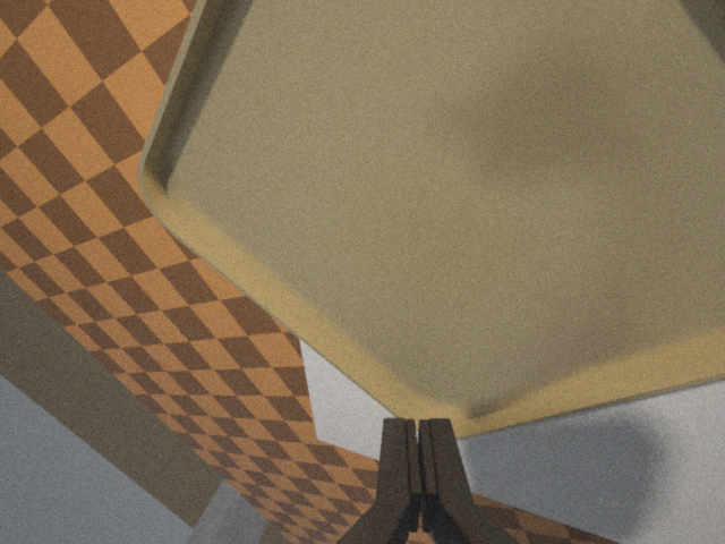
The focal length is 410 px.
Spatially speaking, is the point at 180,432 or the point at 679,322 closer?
the point at 679,322

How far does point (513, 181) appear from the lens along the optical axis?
5.76 inches

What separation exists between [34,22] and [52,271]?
20.1 cm

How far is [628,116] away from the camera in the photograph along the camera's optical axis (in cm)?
12.2

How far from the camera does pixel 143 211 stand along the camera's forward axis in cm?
23.3

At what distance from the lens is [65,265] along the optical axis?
0.30 metres

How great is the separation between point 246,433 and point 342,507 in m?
0.13

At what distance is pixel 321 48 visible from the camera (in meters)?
0.14

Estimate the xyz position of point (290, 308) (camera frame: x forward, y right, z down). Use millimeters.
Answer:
(236, -42, 21)

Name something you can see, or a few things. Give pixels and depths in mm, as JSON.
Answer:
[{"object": "tray", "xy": [461, 193], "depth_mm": 156}]

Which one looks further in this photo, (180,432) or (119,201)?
(180,432)

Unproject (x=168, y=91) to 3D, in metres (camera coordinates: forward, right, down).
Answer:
(0.160, -0.077, -0.071)

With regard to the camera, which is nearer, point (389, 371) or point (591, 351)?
point (591, 351)

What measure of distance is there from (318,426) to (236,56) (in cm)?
26.7

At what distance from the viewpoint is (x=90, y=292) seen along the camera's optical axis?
31.7 centimetres

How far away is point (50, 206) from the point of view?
263mm

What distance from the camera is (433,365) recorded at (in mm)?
224

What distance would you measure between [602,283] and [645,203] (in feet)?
0.12
